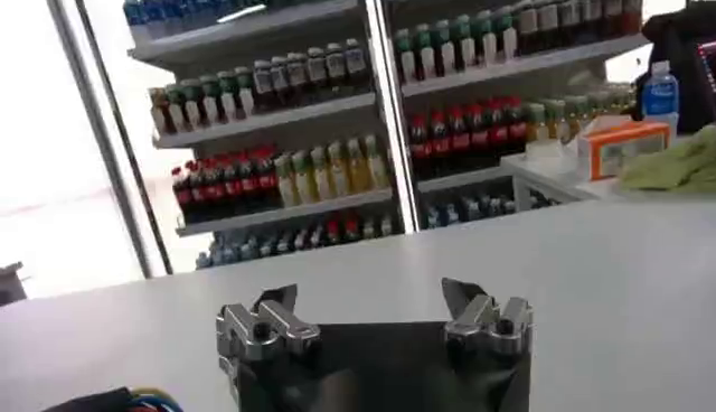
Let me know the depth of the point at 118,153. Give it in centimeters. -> 210.2 cm
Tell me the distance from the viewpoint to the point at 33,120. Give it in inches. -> 82.7 in
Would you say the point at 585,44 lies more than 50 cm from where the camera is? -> Yep
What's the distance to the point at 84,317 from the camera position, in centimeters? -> 60.3 cm
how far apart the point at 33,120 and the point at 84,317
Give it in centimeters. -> 218.6 cm
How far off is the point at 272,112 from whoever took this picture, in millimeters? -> 1400 mm
